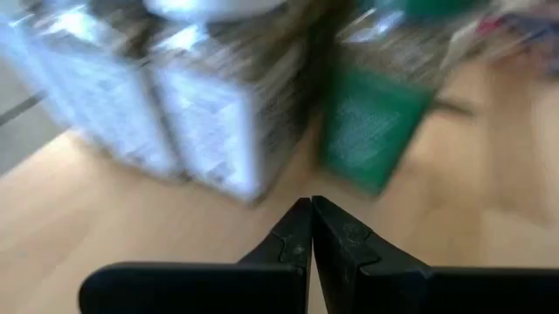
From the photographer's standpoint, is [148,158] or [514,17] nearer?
[148,158]

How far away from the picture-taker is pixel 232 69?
88 mm

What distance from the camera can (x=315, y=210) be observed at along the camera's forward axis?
0.090 metres

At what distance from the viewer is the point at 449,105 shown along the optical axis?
0.270 metres

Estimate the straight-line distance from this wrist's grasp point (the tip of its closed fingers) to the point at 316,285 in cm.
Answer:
3.9

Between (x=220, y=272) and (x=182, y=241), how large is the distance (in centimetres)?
10.9

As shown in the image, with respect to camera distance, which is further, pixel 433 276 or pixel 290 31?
pixel 290 31

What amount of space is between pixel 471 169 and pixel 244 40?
21.3 centimetres

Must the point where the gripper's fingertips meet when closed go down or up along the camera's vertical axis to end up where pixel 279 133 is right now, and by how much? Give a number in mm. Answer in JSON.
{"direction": "up", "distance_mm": 31}

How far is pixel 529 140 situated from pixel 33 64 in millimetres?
345

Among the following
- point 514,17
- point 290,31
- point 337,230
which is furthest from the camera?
point 514,17

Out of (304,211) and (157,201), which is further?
(157,201)

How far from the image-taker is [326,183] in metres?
0.156

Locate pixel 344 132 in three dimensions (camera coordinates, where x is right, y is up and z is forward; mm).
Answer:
(29, 12, 129)

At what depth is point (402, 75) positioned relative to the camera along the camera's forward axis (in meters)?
0.096

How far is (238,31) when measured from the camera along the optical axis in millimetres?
89

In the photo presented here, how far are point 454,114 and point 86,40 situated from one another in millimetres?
281

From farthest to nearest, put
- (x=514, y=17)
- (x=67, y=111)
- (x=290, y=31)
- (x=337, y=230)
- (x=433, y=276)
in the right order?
(x=514, y=17) > (x=67, y=111) > (x=290, y=31) > (x=337, y=230) > (x=433, y=276)

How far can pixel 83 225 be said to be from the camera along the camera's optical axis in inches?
5.39

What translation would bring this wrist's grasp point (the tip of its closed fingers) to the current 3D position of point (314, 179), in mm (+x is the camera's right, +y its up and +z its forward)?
(8, 8, 48)

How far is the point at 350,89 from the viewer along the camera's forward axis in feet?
0.367

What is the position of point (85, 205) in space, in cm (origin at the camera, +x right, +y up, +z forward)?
(-10.1, -2.4, 14.4)

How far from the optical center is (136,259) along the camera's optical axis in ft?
0.417

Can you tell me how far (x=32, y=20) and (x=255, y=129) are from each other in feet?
0.302

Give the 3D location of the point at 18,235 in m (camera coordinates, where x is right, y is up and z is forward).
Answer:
(-0.124, -0.036, 0.133)

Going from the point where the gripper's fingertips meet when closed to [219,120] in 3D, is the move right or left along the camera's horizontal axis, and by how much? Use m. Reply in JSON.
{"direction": "left", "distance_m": 0.033}

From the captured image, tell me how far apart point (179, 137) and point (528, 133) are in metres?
0.292
